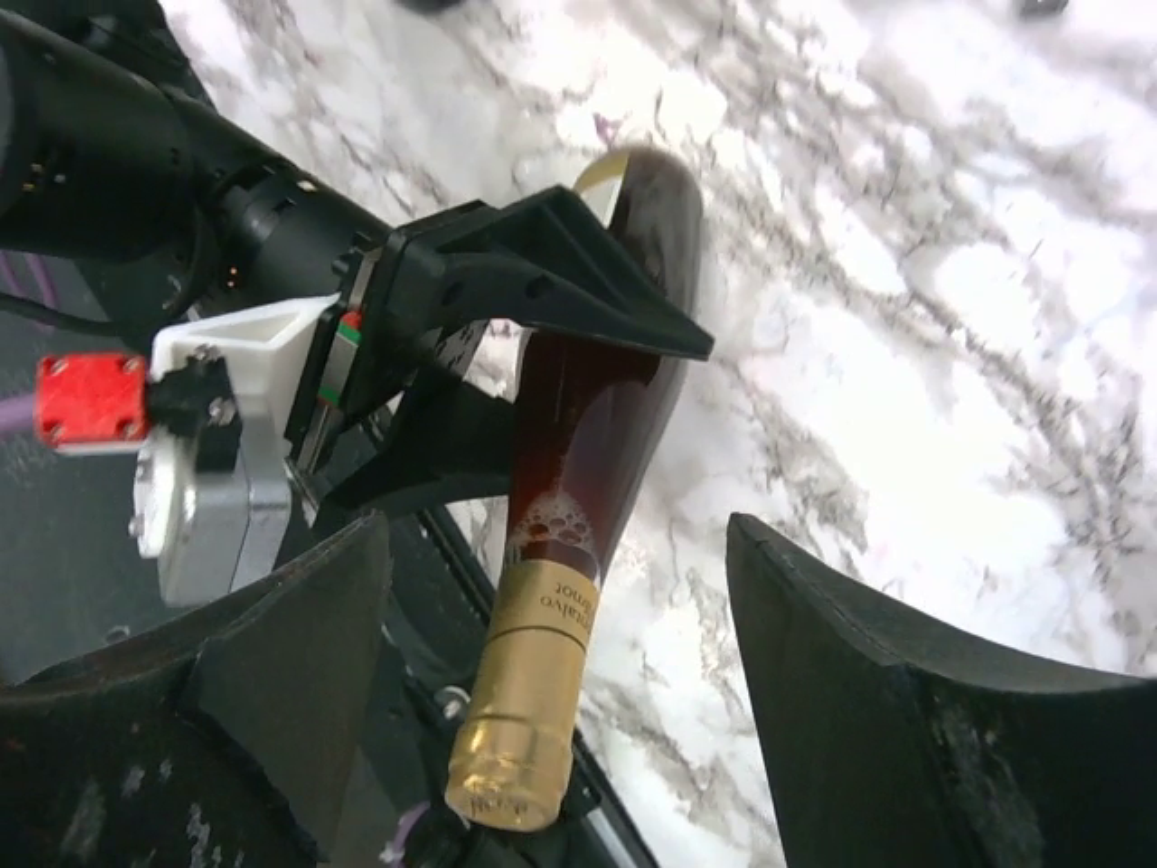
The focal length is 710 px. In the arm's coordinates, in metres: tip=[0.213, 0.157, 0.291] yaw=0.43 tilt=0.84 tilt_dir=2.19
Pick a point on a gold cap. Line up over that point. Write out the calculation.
Gold cap: pixel (512, 745)
Going straight down, the gripper lands at: (675, 450)
Error right in the picture ≈ -0.016 m
Error up in the picture ≈ -0.053 m
Picture right, in the arm's axes = (cos(yaw), sin(yaw)) = (cos(0.43), sin(0.43)) = (0.909, 0.417)
Picture up, in the arm's axes = (-sin(yaw), cos(yaw)) = (-0.417, 0.909)
Move = error right × picture right + error up × picture up = -0.016 × (0.909, 0.417) + (-0.053) × (-0.417, 0.909) = (0.008, -0.055) m
Goal = tip + move = (0.213, 0.157) + (0.008, -0.055) = (0.221, 0.102) m
Distance to move = √(0.008² + (-0.055)²) = 0.056 m
Lined up to begin with (within 0.02 m)? 0.056 ≥ 0.02, so no
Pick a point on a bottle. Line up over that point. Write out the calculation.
Bottle: pixel (597, 402)
Going straight down, the gripper lands at: (675, 450)
Error right in the picture ≈ -0.009 m
Error up in the picture ≈ 0.028 m
Picture right, in the arm's axes = (cos(yaw), sin(yaw)) = (cos(0.43), sin(0.43)) = (0.909, 0.417)
Picture up, in the arm's axes = (-sin(yaw), cos(yaw)) = (-0.417, 0.909)
Move = error right × picture right + error up × picture up = -0.009 × (0.909, 0.417) + 0.028 × (-0.417, 0.909) = (-0.020, 0.022) m
Goal = tip + move = (0.213, 0.157) + (-0.020, 0.022) = (0.193, 0.179) m
Distance to move = √((-0.020)² + 0.022²) = 0.030 m
Lined up to begin with (within 0.02 m)? 0.030 ≥ 0.02, so no
